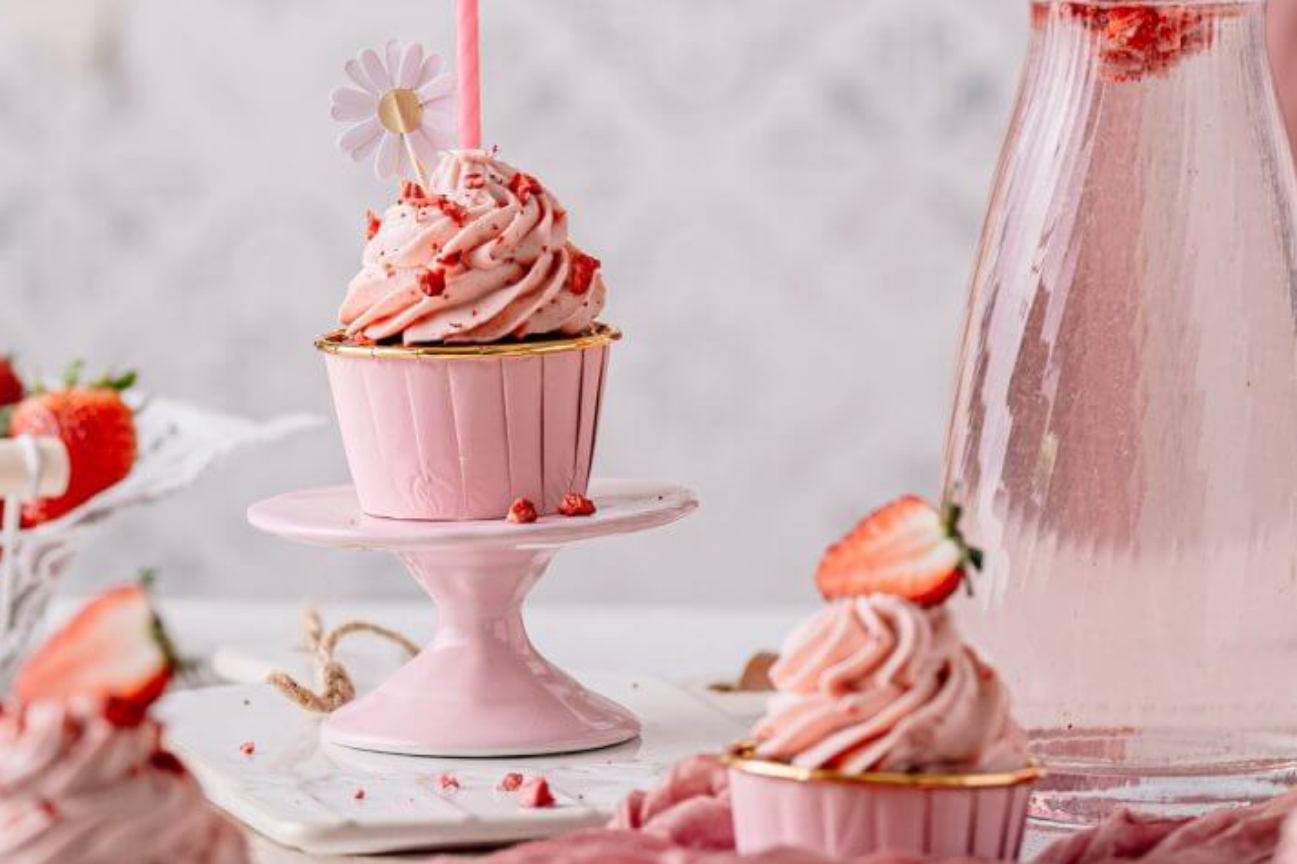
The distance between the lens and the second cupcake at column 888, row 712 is 0.925 m.
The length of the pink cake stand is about 0.112 m.
